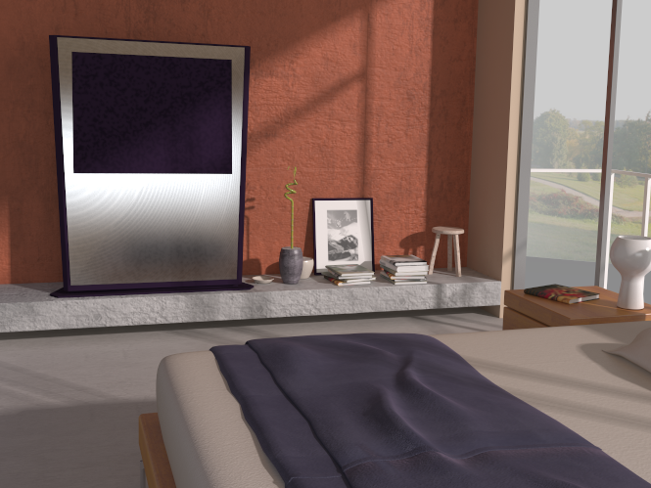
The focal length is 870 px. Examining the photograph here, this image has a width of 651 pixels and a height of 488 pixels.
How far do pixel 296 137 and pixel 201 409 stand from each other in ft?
12.4

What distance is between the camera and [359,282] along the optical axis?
235 inches

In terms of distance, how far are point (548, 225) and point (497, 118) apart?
1716 centimetres

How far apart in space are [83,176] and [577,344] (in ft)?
10.8

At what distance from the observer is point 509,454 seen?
7.36 feet

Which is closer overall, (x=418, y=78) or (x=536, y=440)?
(x=536, y=440)

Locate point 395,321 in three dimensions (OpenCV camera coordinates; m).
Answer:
(0.50, 0.54, 6.10)

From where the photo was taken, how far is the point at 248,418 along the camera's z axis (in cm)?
254

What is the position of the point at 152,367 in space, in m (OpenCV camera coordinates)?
(-0.97, 0.69, 4.97)

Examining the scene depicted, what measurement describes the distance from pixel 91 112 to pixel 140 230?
2.55 feet

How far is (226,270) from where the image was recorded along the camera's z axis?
18.7ft

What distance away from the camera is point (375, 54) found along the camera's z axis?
6262 millimetres

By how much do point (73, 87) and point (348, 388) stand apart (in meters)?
3.35

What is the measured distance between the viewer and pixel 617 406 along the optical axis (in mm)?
2695

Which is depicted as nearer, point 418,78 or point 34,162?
point 34,162

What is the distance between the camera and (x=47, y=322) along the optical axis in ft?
17.6

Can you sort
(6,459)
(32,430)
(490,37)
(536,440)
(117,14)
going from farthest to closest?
(490,37) → (117,14) → (32,430) → (6,459) → (536,440)

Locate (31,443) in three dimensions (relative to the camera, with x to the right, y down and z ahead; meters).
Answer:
(-1.26, 0.86, 3.86)

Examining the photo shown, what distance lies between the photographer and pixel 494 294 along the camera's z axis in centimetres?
619

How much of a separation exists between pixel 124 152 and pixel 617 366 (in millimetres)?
3434

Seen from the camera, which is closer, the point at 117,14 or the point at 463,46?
the point at 117,14

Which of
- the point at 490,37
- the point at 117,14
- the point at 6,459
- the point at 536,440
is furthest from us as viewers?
the point at 490,37

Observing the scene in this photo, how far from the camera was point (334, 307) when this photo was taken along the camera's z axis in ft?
19.2
